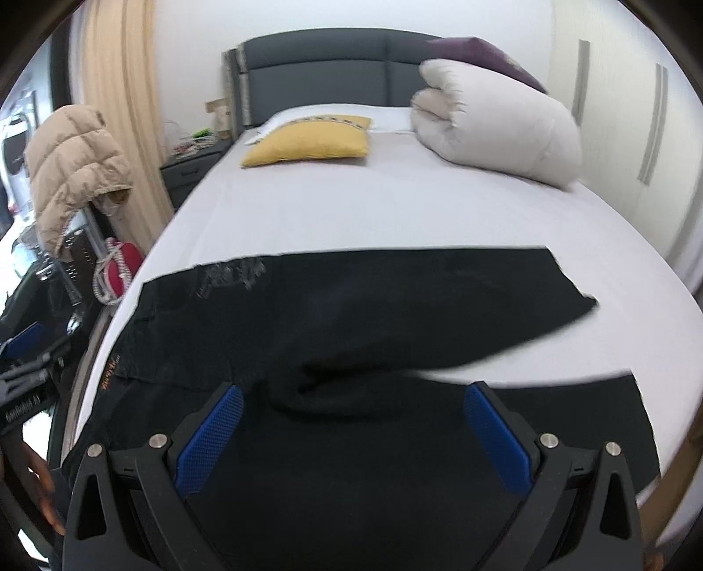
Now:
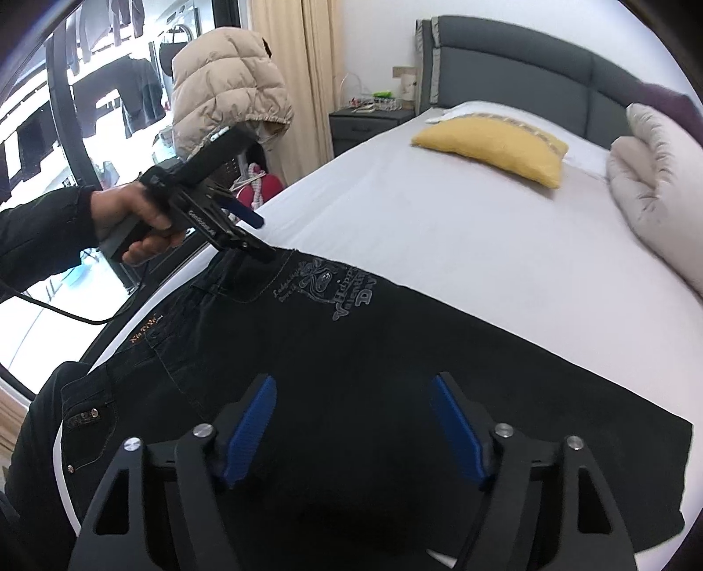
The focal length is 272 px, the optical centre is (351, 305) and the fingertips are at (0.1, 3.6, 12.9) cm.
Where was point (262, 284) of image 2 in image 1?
[187, 293]
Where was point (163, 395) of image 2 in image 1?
[155, 399]
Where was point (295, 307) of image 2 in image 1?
[218, 294]
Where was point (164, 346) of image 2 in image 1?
[136, 369]
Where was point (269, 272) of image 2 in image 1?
[188, 284]
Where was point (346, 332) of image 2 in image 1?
[259, 292]
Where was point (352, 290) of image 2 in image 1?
[250, 269]
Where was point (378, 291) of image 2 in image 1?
[267, 263]
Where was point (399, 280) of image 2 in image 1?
[277, 253]
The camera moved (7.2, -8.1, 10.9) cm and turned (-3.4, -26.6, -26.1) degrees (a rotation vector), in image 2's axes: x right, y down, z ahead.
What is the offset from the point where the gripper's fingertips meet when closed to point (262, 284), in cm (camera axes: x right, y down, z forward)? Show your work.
Same point in image 1: (187, 293)
Lens distortion: too large to triangulate
Estimated depth ≈ 30.2 cm
Right of the camera ≈ -10.4 cm
Down from the camera ≈ -2.5 cm
From the fingertips = (right, down, depth) − fingertips = (-10.4, -2.5, 30.2) − (0.1, 3.6, 12.9) = (-10.5, -6.1, 17.3) cm
Between the fingers? no
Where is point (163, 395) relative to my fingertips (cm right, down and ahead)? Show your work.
Same point in image 1: (155, 399)
Lens distortion: noticeable, but triangulation still works here
With the camera's turn undone = (155, 399) rotated by (3.4, 26.6, 26.1) degrees = (292, 314)
Parallax in x = 292 − 163 = 129 px
Pixels from centre = 292 − 351 = -59 px
Depth = (focal length × move right − pixels from centre × move ahead) / parallax = (272 × 7.2 − (-59) × 10.9) / 129 = (1958.4 − (-643.1)) / 129 = 2601.5 / 129 = 20.2 cm
Right of the camera ≈ -17.9 cm
Down from the camera ≈ 8.6 cm
From the fingertips = (right, down, depth) − fingertips = (-17.9, 8.6, 20.2) − (0.1, 3.6, 12.9) = (-18.0, 5.0, 7.3) cm
Between the fingers? no
